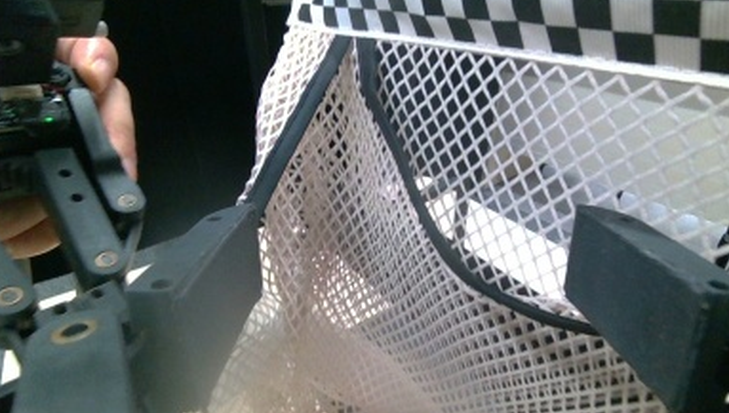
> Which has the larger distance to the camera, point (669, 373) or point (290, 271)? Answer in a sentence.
Point (290, 271) is the farther one.
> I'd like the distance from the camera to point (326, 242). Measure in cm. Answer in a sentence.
Its depth is about 19.8 cm.
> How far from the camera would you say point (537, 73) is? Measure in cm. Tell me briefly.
Roughly 11.1 cm.
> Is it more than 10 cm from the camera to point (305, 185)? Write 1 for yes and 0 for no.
1
